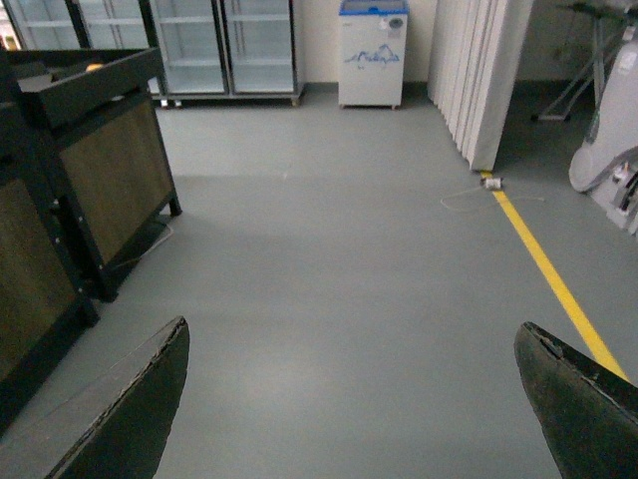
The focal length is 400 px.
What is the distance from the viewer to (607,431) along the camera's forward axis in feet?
0.236

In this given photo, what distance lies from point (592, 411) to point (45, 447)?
9.5 centimetres

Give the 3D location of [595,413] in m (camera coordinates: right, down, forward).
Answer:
(0.052, 0.032, 0.074)

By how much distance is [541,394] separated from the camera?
0.089m

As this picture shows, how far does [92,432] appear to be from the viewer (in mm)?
64

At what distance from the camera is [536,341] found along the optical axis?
0.299 ft

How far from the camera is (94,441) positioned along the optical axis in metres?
0.064

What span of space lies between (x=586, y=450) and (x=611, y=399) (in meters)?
0.013

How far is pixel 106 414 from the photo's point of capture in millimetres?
67

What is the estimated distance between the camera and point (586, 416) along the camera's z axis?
0.076 metres

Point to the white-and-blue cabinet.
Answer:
(371, 51)

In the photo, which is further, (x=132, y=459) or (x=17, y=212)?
(x=17, y=212)

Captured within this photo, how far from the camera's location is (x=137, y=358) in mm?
80

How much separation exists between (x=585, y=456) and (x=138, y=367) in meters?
0.090

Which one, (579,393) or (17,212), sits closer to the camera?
(579,393)

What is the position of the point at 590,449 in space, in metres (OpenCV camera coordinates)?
(0.052, 0.040, 0.076)

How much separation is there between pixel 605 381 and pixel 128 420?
0.298ft
